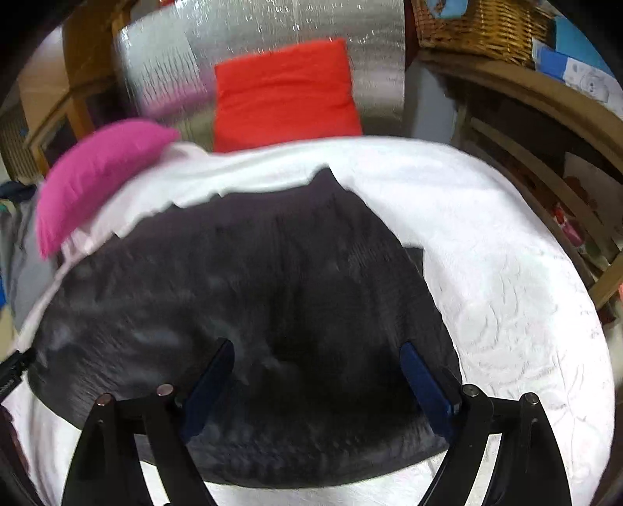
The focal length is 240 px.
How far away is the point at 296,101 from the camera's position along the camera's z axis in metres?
0.494

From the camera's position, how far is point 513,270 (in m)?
0.225

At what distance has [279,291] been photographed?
7.51 inches

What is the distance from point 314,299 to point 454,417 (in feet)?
0.434

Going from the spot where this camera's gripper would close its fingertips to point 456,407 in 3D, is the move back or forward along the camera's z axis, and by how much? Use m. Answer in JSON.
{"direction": "back", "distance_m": 0.068}

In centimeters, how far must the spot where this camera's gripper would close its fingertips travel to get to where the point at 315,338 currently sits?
3.2

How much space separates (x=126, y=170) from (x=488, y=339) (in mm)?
635

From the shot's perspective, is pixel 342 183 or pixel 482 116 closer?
pixel 342 183

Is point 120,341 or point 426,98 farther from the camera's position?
point 426,98

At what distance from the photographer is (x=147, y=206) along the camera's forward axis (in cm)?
39.2

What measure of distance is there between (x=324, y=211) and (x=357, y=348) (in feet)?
0.515

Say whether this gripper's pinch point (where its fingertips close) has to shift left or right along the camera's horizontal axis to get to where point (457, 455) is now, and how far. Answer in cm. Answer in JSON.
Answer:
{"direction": "right", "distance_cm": 3.6}

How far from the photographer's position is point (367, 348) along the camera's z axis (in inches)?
5.95

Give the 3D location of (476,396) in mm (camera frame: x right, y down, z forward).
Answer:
(57, 43, 63)

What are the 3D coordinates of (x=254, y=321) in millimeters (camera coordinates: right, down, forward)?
(-45, 35, 176)

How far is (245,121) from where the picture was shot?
499 mm

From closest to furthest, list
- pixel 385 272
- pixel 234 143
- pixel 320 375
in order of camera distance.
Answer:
pixel 320 375 < pixel 385 272 < pixel 234 143

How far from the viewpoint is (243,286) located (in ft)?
0.653

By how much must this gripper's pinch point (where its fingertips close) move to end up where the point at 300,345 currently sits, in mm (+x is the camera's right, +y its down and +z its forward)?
(-11, 11, 30)

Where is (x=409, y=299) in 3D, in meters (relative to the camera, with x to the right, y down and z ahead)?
(0.070, 0.018, 0.169)

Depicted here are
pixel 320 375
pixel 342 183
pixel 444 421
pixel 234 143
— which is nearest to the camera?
pixel 444 421

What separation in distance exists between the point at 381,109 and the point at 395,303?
74.8 centimetres

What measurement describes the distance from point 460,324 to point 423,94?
816 mm

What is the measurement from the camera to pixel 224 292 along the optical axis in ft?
0.646

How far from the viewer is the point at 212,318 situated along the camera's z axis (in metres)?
0.180

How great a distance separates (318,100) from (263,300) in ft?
1.853

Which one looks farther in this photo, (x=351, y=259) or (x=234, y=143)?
(x=234, y=143)
